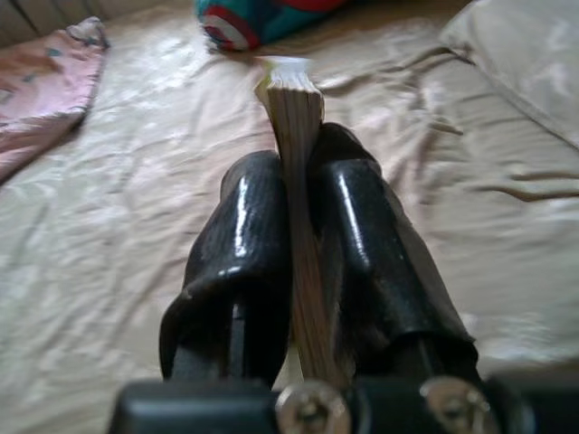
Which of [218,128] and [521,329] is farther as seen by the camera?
[218,128]

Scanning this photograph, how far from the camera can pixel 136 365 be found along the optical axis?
1.391 ft

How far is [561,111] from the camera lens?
49.9 centimetres

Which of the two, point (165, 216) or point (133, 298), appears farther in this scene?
point (165, 216)

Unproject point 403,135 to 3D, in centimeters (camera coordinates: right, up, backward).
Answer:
(19.4, 13.2, -59.8)

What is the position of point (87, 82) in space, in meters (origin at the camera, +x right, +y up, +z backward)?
(-0.517, 0.343, -0.935)

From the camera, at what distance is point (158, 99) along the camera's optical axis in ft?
2.78

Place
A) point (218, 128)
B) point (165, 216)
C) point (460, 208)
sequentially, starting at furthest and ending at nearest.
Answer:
point (218, 128) → point (165, 216) → point (460, 208)

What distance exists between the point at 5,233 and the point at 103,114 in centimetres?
35.5

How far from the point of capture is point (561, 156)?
494 mm

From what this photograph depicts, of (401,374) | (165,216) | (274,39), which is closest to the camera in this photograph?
(401,374)

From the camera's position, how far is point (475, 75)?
26.18 inches

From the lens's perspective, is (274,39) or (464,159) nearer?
(464,159)

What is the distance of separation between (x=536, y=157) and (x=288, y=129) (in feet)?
1.82

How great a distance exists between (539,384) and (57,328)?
560 mm

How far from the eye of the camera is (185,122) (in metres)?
0.76

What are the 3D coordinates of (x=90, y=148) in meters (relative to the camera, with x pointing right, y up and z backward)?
(-0.419, 0.141, -0.769)

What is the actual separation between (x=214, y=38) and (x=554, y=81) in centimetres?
72.8

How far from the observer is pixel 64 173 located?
2.381ft

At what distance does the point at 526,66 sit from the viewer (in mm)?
552

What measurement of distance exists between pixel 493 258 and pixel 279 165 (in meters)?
0.43

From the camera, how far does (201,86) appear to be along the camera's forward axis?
2.771ft

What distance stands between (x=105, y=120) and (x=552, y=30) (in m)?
0.87
